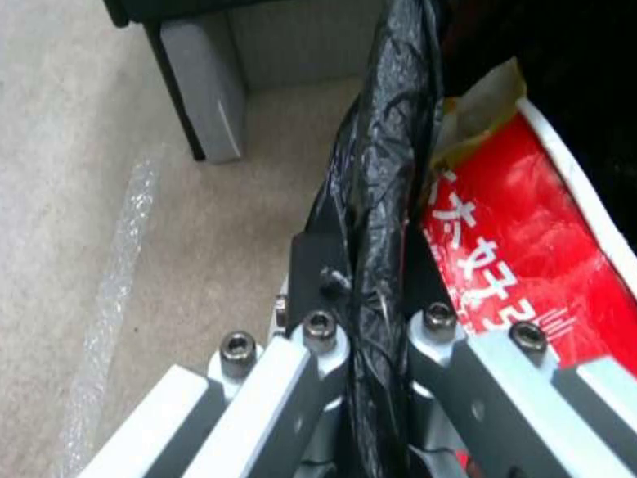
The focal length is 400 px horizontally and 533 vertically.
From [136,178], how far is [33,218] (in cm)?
15.5

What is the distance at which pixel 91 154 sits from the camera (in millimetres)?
612

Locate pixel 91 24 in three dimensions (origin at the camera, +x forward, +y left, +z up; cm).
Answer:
(78.6, 46.6, 33.2)

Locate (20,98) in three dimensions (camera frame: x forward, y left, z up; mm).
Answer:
(699, 550, 194)

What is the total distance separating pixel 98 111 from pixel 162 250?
28.2cm

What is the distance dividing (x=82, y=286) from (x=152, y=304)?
10.6 cm

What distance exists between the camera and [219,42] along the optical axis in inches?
19.47

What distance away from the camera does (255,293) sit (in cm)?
48.2

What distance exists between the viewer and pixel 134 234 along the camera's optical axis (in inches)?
20.95

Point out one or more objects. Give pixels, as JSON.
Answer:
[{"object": "red packet", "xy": [529, 259]}]

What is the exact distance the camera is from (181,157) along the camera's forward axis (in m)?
0.590

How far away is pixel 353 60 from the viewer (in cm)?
62.3

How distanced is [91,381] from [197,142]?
25.9 centimetres

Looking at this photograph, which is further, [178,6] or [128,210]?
[128,210]

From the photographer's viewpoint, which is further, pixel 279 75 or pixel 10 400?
pixel 279 75

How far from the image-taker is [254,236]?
51.7cm

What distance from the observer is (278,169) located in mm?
564

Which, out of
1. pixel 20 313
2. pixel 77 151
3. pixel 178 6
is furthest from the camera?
pixel 77 151
